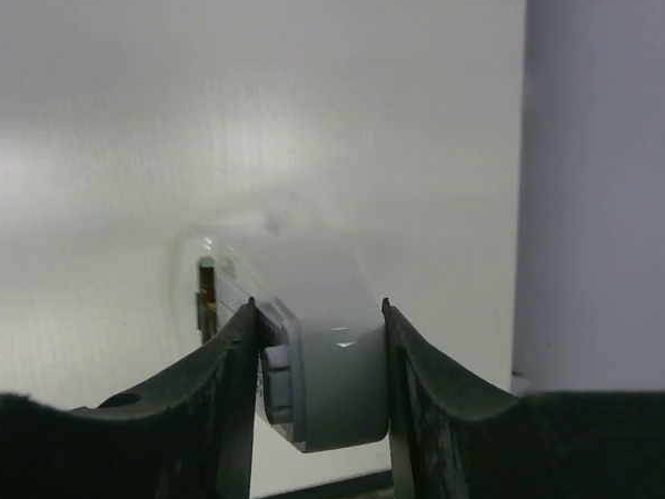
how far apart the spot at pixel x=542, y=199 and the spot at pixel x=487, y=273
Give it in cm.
7.8 cm

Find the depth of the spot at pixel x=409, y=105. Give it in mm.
320 mm

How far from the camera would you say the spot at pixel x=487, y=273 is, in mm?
359 mm

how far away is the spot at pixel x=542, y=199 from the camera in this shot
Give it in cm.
36.1 cm

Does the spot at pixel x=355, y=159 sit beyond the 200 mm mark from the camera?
yes

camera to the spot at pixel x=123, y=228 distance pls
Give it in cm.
27.8 cm

